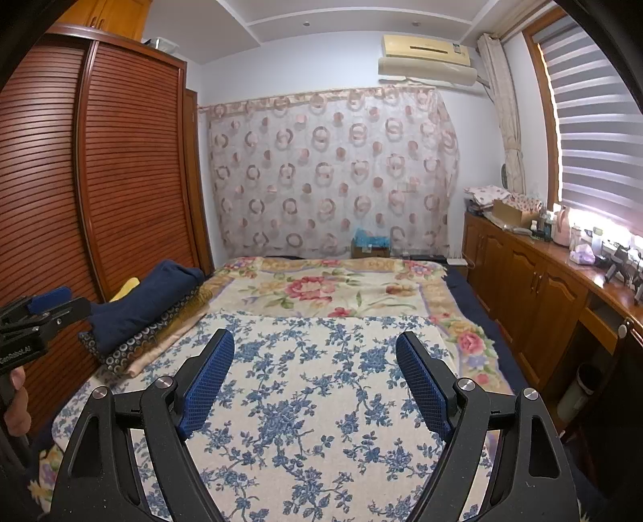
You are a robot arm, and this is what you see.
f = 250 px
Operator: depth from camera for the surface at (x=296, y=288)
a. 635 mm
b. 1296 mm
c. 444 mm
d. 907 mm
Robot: b
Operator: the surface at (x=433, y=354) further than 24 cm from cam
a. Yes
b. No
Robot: a
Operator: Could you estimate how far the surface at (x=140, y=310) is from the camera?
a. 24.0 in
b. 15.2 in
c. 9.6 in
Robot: b
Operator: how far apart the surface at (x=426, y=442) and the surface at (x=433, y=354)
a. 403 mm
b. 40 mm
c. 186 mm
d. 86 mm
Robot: c
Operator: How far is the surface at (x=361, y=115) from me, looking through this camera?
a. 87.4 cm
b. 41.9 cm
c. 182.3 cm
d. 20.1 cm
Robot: c
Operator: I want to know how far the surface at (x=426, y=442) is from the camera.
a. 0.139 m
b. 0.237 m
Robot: b
